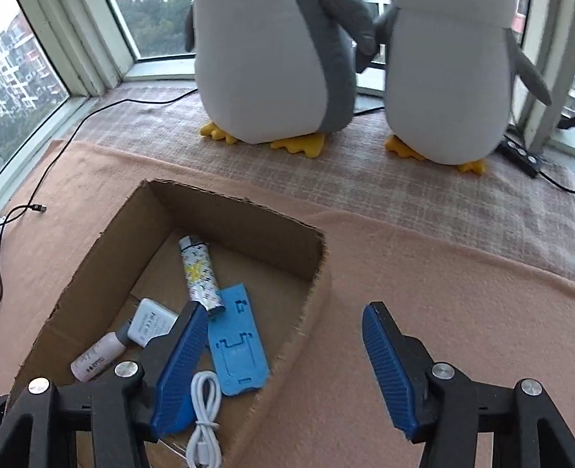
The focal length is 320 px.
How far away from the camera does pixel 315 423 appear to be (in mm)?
186

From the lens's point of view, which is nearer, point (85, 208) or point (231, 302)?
point (231, 302)

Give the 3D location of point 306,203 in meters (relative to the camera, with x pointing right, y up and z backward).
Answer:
(0.017, 0.028, -0.284)

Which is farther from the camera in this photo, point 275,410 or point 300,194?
point 300,194

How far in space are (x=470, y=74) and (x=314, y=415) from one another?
0.900ft

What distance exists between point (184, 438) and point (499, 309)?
251mm

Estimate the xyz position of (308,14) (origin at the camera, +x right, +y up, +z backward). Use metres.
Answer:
(0.018, 0.183, -0.220)

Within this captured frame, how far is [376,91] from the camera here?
1.135 feet

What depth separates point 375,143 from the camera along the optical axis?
0.316m

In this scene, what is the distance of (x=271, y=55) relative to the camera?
247 millimetres

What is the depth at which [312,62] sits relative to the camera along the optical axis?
25.1 centimetres

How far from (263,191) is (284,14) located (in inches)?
6.49

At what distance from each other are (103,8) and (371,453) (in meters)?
0.711

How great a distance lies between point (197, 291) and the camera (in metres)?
0.224

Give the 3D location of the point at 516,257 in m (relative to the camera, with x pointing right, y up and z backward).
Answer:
(0.195, -0.021, -0.221)

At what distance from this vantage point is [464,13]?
16.0cm

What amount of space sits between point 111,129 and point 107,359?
0.374 meters

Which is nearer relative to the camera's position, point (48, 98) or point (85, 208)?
point (85, 208)

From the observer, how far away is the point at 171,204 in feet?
0.859

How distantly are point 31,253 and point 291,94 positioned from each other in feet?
1.239

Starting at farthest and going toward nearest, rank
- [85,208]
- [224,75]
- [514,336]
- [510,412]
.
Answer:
[85,208]
[224,75]
[514,336]
[510,412]

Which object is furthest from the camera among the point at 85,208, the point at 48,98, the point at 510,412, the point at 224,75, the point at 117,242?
the point at 48,98

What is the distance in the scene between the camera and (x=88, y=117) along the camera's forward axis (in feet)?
1.513
